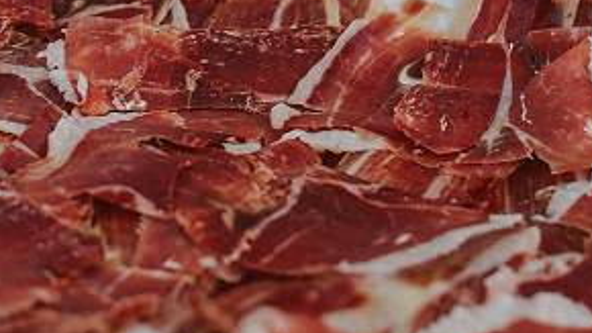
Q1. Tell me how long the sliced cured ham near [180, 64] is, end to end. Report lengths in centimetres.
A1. About 8.9 cm.

